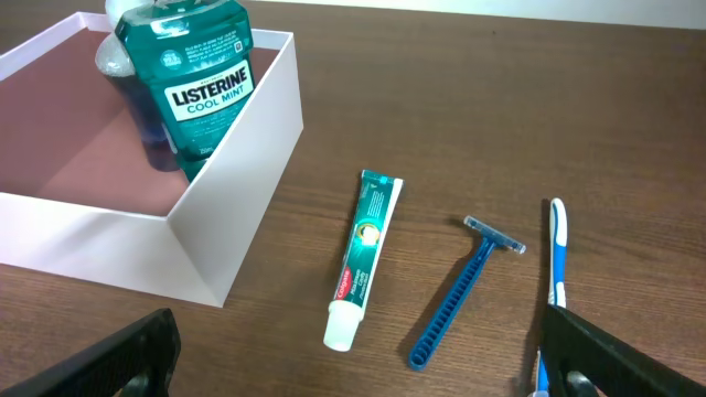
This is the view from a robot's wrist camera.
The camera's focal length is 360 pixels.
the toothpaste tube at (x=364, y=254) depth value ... 234mm
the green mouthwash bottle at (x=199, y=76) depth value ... 221mm
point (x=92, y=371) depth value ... 67mm
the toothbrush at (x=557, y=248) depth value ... 246mm
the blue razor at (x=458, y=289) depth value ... 231mm
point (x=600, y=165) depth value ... 320mm
